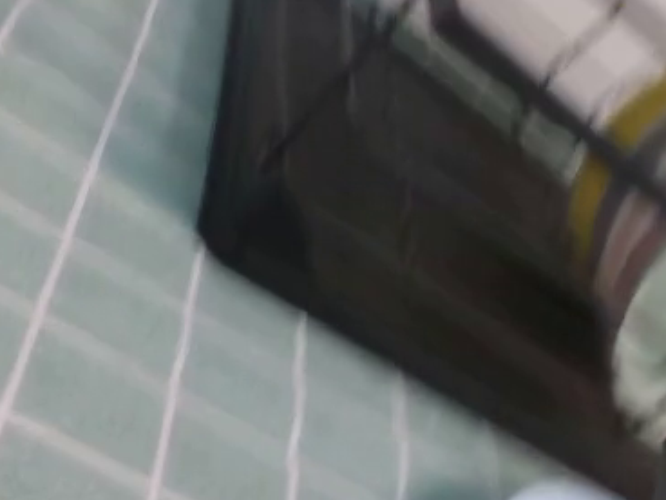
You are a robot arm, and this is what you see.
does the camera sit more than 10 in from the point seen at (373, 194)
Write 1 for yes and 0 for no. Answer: 1
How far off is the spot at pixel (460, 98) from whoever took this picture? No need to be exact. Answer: In this image, the depth of the spot at pixel (460, 98) is roughly 28 in.
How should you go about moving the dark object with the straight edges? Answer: Grip it firmly by an edge and lift it slowly, so the cloth isn't dragged along.
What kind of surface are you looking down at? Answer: A pale green cloth with white grid lines
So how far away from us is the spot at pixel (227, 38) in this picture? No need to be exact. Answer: Relative to the camera, the spot at pixel (227, 38) sits at a depth of 22 in.
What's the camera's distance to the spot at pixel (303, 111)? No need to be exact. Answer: The spot at pixel (303, 111) has a depth from the camera of 19 in.
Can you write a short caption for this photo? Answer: A blurry close-up of a dark, see-through-looking object on a pale green checked cloth.
